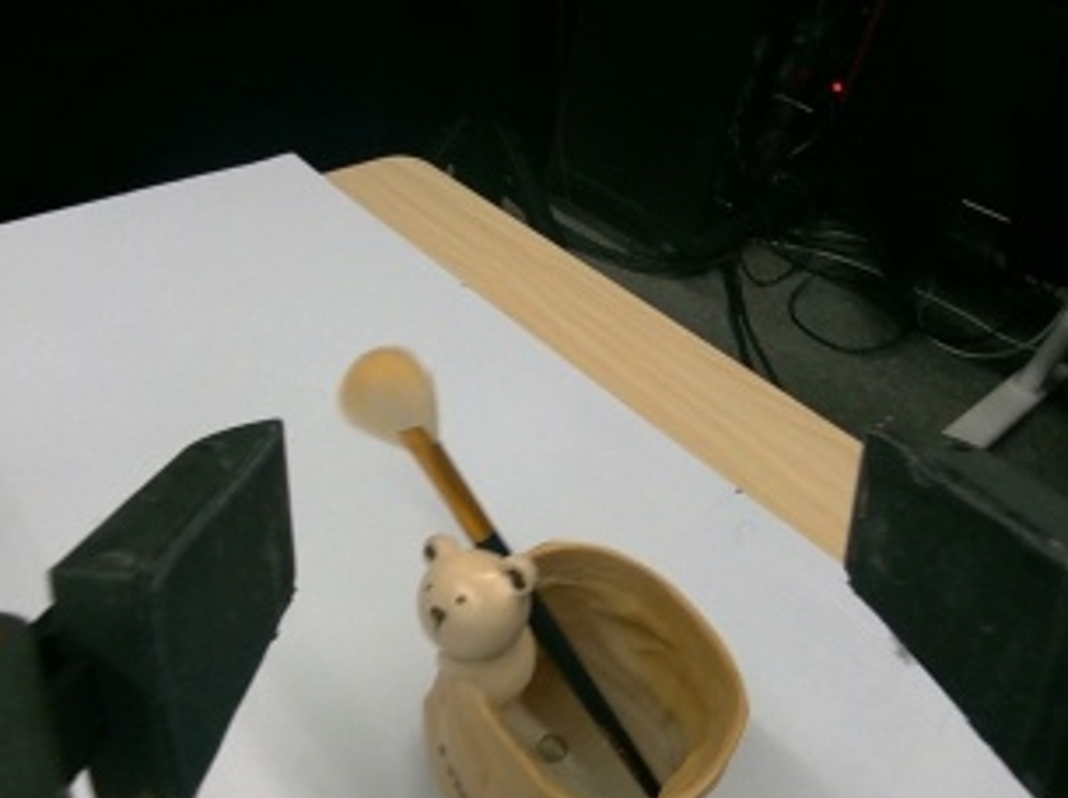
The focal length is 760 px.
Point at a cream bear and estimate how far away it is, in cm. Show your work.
Location: (474, 603)
Opposite edges: (476, 551), (476, 680)
Size in the image = 680 - 551 = 129 px
True size ≈ 3.2 cm
Distance from the camera = focal length × true size / size in the image = 760 × 3.2 / 129 = 18.9 cm
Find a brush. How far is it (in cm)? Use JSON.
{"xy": [386, 393], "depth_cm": 18.1}
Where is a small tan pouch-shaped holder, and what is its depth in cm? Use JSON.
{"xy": [537, 778], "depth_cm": 17.2}
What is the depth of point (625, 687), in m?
0.24
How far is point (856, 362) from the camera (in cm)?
150.2
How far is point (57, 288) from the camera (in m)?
0.41
